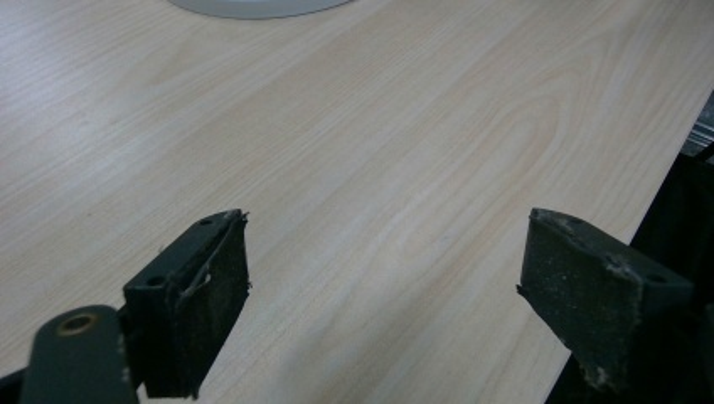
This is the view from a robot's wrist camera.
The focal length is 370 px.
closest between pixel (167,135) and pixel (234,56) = pixel (167,135)
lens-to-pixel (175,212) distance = 6.4 inches
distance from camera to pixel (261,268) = 5.8 inches
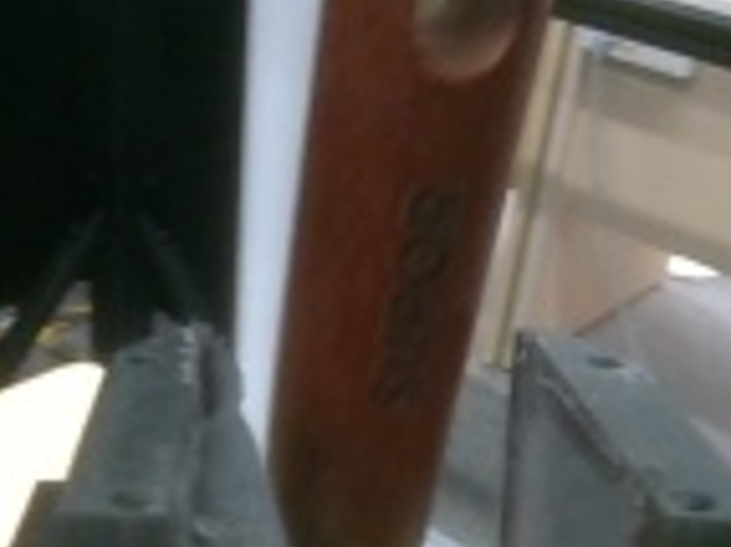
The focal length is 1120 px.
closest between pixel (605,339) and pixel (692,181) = pixel (692,181)
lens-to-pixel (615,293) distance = 85.2 inches
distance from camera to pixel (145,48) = 58.9 inches
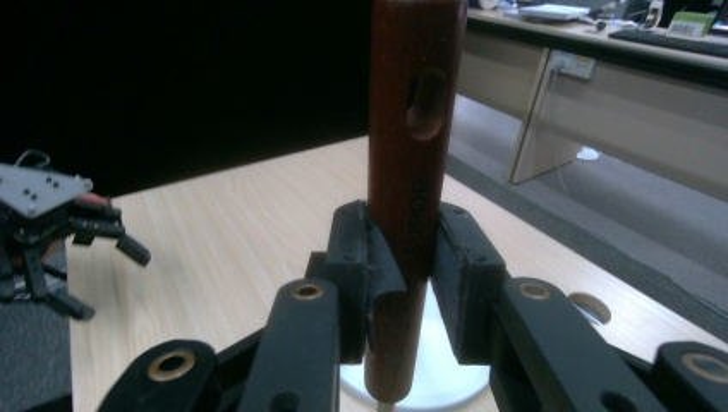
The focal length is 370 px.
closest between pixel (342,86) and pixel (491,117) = pixel (342,86)
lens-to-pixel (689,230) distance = 66.7 inches
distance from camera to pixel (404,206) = 3.4 inches
